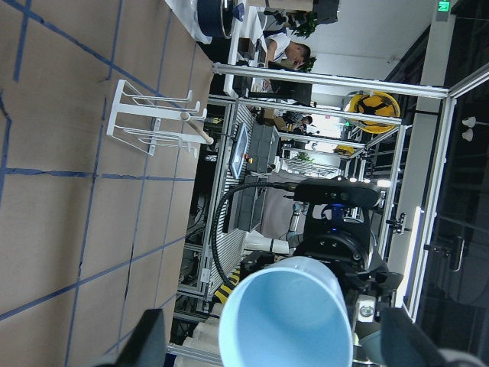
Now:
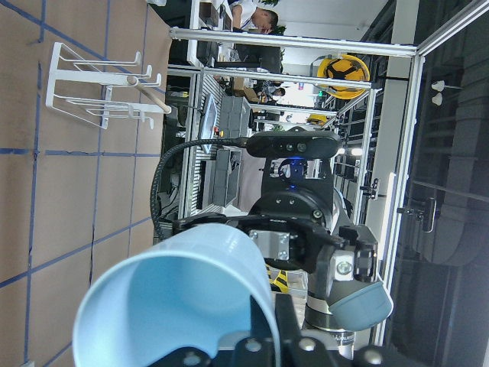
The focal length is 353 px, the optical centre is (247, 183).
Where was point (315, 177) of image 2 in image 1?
[357, 221]
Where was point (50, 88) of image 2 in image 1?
[111, 119]
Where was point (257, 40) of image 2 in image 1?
[292, 77]
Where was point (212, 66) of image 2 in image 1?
[246, 96]
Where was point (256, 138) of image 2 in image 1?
[303, 185]
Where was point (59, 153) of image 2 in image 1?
[112, 176]
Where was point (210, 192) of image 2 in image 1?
[236, 216]
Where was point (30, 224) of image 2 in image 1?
[83, 240]
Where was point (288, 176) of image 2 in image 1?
[329, 218]
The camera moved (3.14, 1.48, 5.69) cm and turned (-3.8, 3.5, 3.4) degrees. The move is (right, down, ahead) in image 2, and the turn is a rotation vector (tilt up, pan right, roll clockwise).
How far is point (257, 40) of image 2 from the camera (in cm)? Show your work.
In image 1: (292, 77)
Lens distortion: small
With the camera's turn undone = (292, 77) rotated by (3.8, -3.5, -3.4) degrees = (264, 50)
Shift in y = 50 - 40 = 10 px
Pixels from centre = 50 - 183 = -133 px
Depth = (focal length * move down - pixels from centre * move ahead) / shift = (353 * 1.48 - (-133) * 5.69) / 10 = (522.44 - (-756.77)) / 10 = 1279.21 / 10 = 127.9 cm
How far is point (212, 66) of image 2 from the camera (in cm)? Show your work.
In image 1: (246, 96)
Lens distortion: small
With the camera's turn undone = (246, 96) rotated by (3.8, -3.5, -3.4) degrees = (218, 71)
Shift in x = 218 - 212 = 6 px, too small to triangulate
Estimated depth ≈ 211.8 cm
